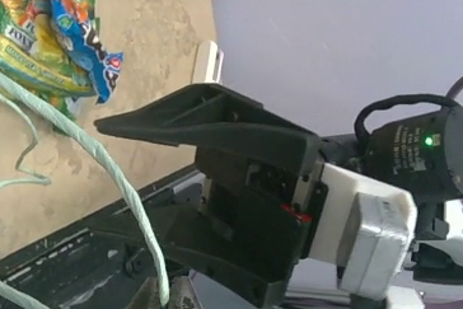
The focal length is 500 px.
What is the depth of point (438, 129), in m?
0.286
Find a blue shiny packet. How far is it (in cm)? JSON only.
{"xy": [71, 18], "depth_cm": 43.6}
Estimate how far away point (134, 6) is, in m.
0.654
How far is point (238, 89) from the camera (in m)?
0.913
